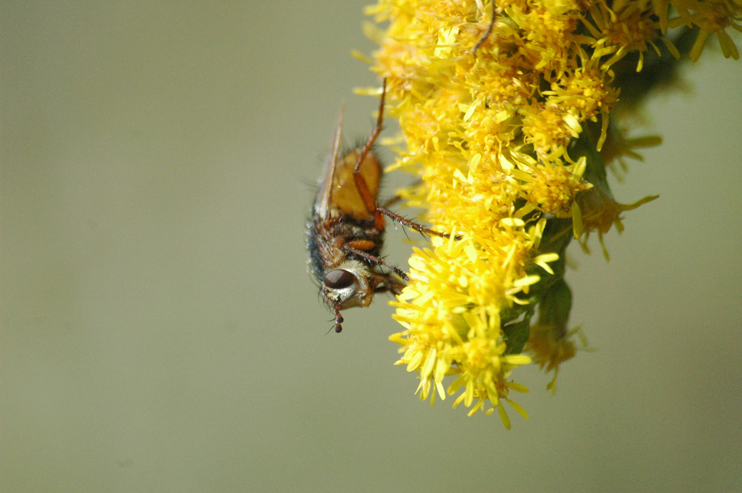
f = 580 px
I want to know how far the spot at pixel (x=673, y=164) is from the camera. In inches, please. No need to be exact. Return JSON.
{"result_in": 2}
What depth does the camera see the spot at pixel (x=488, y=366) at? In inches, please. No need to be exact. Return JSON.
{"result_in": 1}
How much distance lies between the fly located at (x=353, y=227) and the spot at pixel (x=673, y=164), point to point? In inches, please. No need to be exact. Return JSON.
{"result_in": 1}
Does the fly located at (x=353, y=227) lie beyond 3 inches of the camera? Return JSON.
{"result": false}
